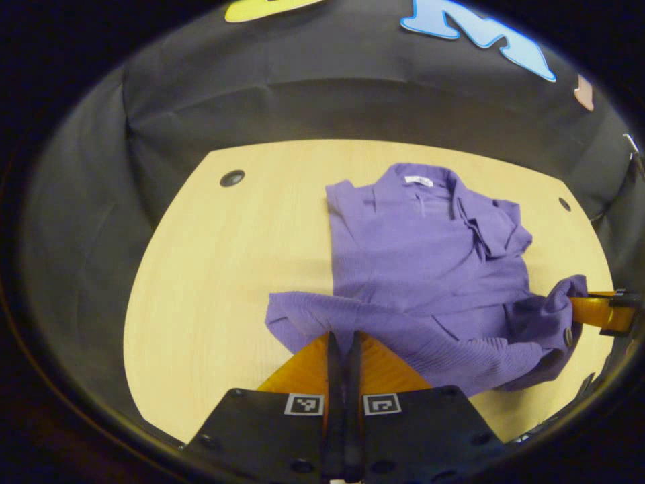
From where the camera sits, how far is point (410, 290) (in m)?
0.239

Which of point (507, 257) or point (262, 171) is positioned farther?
point (262, 171)

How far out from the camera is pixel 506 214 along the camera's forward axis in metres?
0.275

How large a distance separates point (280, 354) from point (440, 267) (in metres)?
0.242

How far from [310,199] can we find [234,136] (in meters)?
0.372

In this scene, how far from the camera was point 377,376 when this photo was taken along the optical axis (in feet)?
0.277

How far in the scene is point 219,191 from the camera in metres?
0.425

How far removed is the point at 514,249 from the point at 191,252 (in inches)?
21.48

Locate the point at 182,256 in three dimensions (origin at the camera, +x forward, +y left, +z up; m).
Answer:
(0.335, 0.259, -0.028)

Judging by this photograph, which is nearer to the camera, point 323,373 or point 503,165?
point 323,373

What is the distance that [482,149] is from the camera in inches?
15.72

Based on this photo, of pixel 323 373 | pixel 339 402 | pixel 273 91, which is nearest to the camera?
pixel 339 402

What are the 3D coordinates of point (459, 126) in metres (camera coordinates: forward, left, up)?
(0.367, -0.318, 0.321)

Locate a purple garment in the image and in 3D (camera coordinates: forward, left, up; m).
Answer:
[411, 255], at (0.267, -0.117, -0.020)

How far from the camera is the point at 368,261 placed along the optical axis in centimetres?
26.7

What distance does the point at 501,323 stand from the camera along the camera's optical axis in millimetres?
194

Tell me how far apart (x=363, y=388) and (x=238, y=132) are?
2.136 feet

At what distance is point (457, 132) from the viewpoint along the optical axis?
0.383 meters
